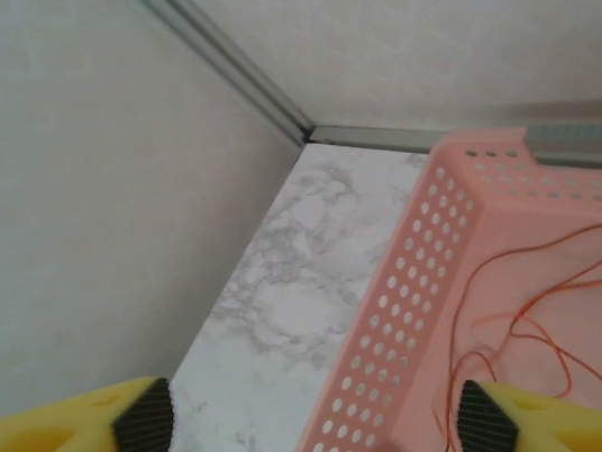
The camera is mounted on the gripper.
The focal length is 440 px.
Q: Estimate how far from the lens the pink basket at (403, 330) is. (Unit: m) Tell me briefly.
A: Close to 0.316 m.
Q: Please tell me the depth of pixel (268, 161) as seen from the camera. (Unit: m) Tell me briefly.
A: 0.633 m, roughly.
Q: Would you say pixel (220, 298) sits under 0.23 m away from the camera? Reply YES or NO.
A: NO
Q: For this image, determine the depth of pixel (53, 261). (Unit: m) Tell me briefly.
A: It's roughly 0.485 m from the lens.
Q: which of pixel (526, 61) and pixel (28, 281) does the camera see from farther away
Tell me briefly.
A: Farther: pixel (28, 281)
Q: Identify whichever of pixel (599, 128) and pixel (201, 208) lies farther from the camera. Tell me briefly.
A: Pixel (201, 208) is deeper.
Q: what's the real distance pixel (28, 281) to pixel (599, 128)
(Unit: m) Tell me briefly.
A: Approximately 0.526 m.
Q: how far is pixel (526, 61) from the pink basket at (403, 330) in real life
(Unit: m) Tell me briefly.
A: They're about 0.211 m apart.
